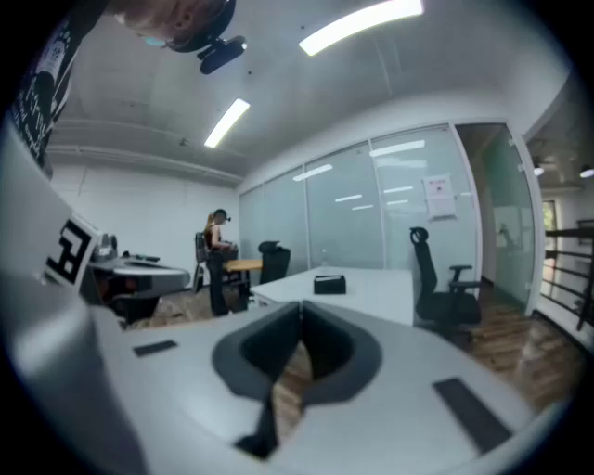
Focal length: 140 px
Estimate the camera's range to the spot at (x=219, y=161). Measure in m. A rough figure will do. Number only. 3.34
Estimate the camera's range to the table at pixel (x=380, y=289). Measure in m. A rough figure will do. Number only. 0.78
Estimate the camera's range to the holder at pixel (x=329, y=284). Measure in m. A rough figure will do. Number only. 0.81
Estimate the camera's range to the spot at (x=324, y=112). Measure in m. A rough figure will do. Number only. 1.97
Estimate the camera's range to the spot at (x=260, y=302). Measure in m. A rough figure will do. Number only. 0.90
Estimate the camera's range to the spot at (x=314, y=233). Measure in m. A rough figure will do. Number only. 2.13
